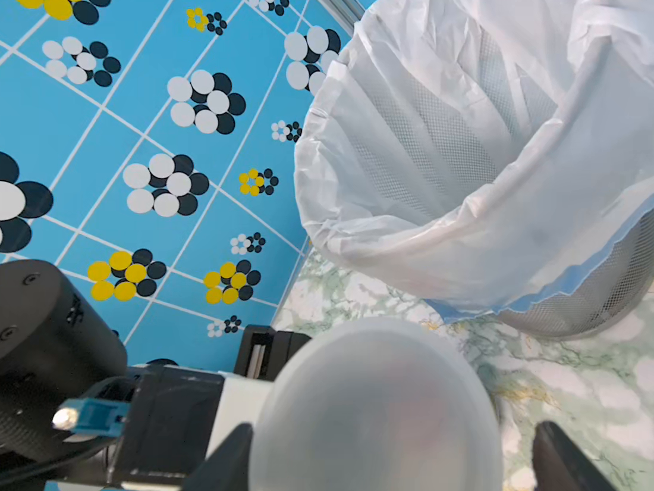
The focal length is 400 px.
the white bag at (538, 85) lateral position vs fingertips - right 5.1 in
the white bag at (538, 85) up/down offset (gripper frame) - up 1.2 in
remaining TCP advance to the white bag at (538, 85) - 11.5 in
